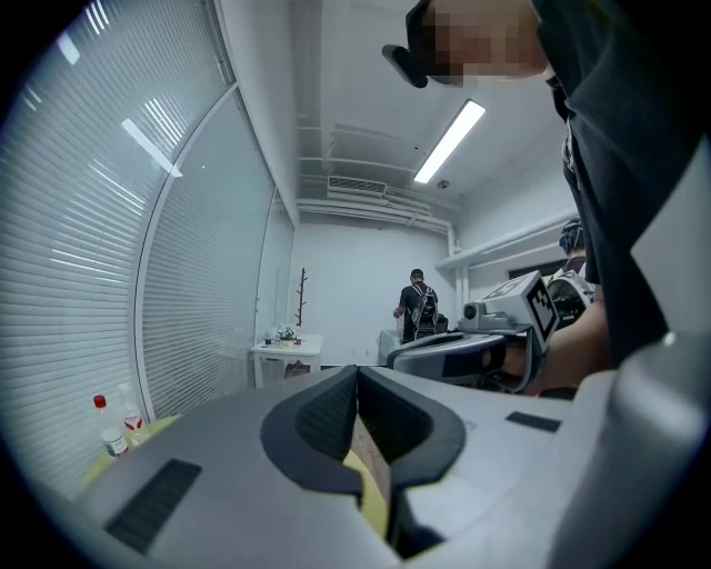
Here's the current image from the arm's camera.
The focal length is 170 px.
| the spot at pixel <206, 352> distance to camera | 0.74 m |
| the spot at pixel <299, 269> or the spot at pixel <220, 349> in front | the spot at pixel <220, 349> |
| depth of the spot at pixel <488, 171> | 2.03 m |
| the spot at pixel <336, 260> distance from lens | 3.01 m |
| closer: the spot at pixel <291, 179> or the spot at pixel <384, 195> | the spot at pixel <291, 179> |
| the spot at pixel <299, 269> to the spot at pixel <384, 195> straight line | 2.00 m |
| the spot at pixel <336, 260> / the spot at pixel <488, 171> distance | 3.10 m |
